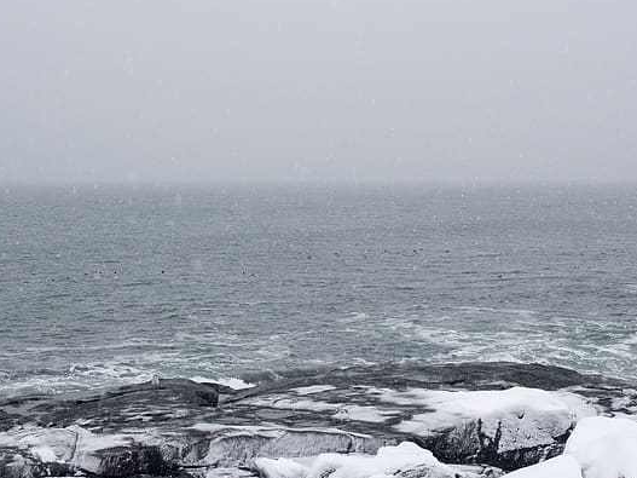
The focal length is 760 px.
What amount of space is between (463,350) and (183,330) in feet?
54.5

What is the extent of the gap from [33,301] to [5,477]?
3824 cm

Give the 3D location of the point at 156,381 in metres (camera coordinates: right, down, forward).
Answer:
(-5.85, 5.16, 27.33)

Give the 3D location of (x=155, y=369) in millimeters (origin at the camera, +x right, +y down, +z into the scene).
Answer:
(-7791, 6242, 36177)

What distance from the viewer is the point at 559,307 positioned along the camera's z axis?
49.9 metres

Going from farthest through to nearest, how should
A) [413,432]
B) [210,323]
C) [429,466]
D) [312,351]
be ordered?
[210,323] → [312,351] → [413,432] → [429,466]

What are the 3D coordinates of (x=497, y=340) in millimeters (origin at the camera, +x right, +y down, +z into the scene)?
(9564, 5434, 40422)

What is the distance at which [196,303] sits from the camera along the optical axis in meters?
53.7

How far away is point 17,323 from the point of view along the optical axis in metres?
46.4

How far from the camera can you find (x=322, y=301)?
5374 centimetres

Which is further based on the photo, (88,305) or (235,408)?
(88,305)

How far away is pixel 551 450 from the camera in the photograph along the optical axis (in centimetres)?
1966

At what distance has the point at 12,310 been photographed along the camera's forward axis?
50459 mm

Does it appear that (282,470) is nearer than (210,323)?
Yes

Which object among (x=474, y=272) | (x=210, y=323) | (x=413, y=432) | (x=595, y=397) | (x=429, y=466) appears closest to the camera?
(x=429, y=466)

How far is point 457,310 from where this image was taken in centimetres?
4986

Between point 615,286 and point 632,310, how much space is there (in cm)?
1044

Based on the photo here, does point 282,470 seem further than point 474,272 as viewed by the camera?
No

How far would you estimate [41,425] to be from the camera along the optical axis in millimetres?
21287

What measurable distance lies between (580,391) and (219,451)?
1262 cm

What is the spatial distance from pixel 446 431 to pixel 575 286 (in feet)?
139

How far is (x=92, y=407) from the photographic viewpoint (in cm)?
2361

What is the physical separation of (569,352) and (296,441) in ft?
74.5
